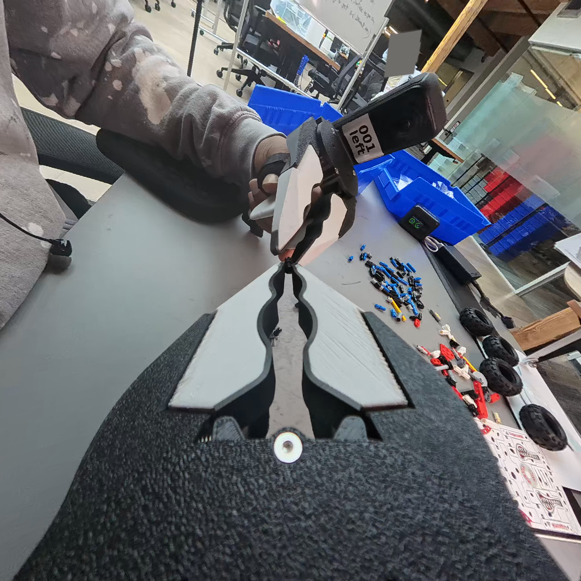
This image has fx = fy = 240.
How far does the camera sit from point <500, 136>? 433 cm
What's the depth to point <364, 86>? 290 cm
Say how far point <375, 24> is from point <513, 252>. 416 cm
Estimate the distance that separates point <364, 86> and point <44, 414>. 386 cm
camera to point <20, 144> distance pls 19 cm
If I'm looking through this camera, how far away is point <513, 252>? 415 cm
